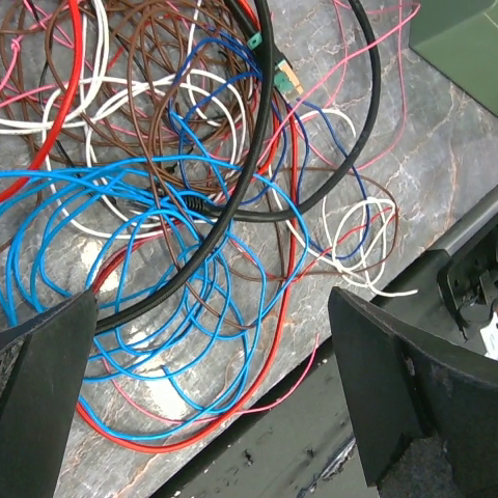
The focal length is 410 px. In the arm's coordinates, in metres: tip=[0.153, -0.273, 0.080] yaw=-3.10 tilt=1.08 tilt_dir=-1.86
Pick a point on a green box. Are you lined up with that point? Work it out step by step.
Green box: pixel (483, 44)
Spot straight below the gripper: (162, 300)
Error right in the picture ≈ 0.267 m
Error up in the picture ≈ 0.203 m
Picture right, in the arm's axes = (cos(yaw), sin(yaw)) = (cos(-3.10), sin(-3.10)) = (-0.999, -0.042)
Picture up, in the arm's axes = (-sin(yaw), cos(yaw)) = (0.042, -0.999)
Move = error right × picture right + error up × picture up = 0.267 × (-0.999, -0.042) + 0.203 × (0.042, -0.999) = (-0.258, -0.214) m
Goal = tip + move = (0.153, -0.273) + (-0.258, -0.214) = (-0.105, -0.487) m
Distance to move = √((-0.258)² + (-0.214)²) = 0.335 m
Lined up (within 0.02 m)? 0.335 ≥ 0.02, so no
